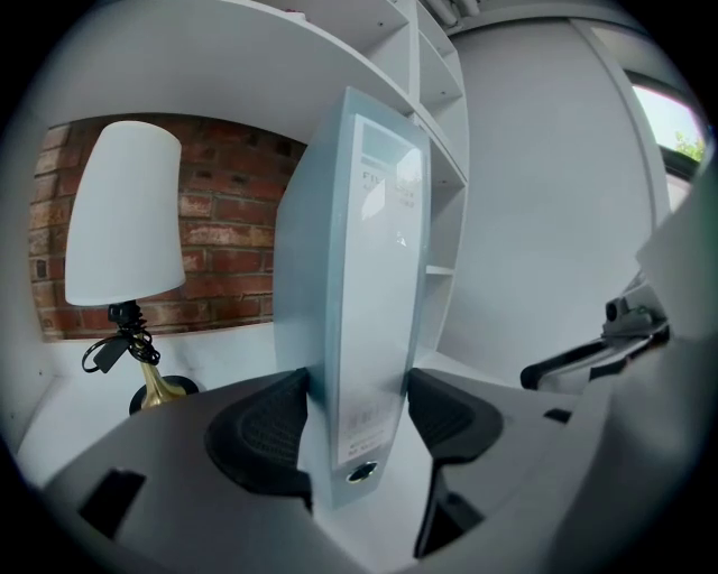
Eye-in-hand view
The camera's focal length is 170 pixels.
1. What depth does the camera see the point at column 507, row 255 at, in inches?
13.8
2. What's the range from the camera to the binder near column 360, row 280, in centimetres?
6.4
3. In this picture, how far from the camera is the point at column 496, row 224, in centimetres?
36.4
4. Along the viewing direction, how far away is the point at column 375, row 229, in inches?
2.5
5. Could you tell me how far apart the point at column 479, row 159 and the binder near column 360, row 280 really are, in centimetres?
59.3
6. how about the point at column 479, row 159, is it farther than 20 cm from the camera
yep
